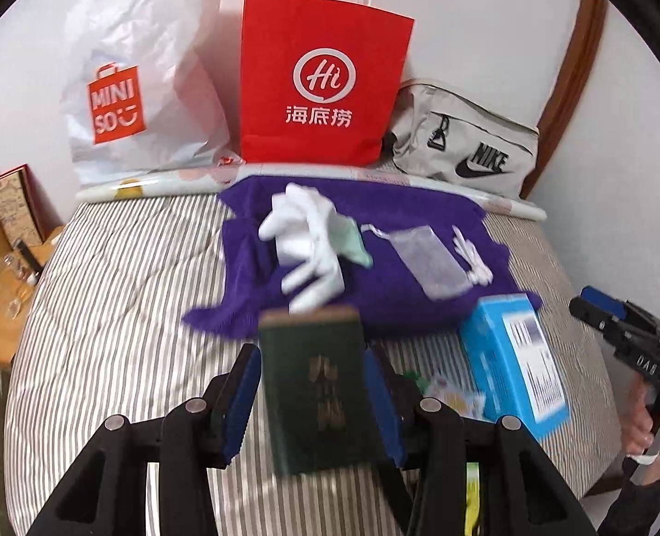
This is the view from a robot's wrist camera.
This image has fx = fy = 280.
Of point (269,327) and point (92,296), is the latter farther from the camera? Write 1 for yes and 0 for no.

1

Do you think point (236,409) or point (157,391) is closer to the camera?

point (236,409)

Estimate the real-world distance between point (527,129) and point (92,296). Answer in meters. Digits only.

0.772

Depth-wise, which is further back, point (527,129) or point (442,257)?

point (527,129)

